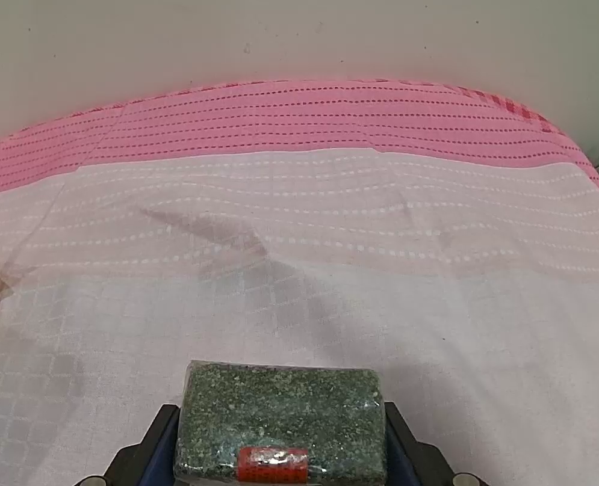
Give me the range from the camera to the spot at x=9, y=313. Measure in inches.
6.2 in

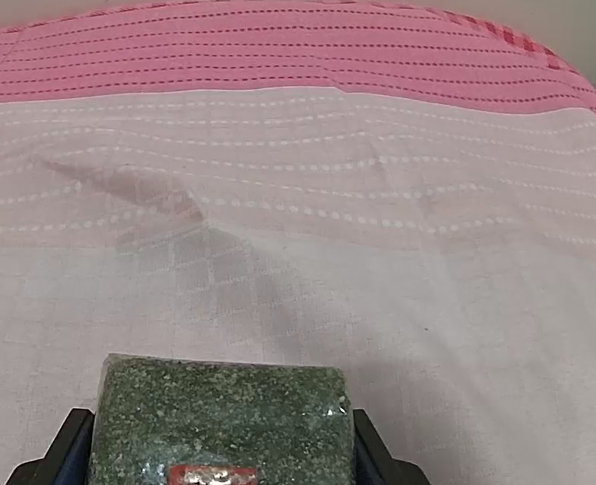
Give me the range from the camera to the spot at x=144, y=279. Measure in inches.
6.7 in

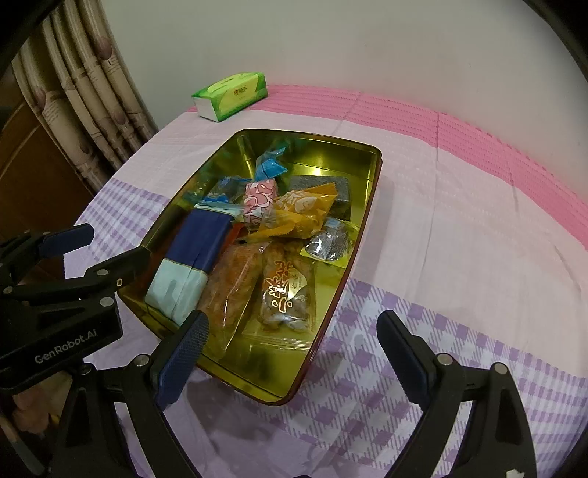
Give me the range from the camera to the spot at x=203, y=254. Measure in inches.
6.7 in

